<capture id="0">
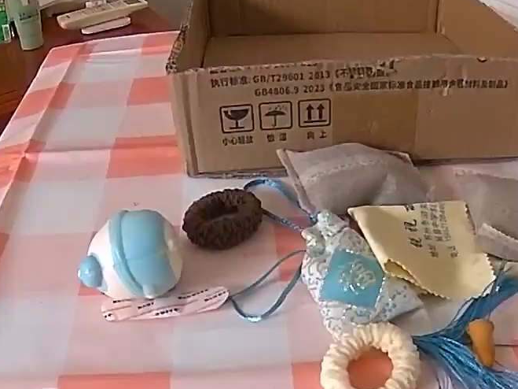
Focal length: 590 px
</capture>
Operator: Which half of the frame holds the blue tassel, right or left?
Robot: right
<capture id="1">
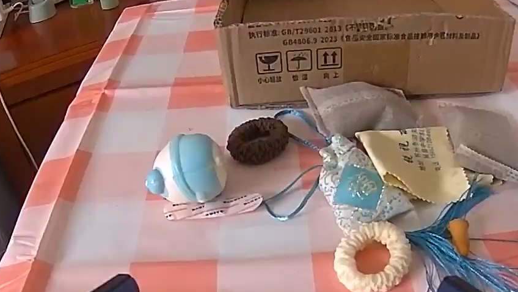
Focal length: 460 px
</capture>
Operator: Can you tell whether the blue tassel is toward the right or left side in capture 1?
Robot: right
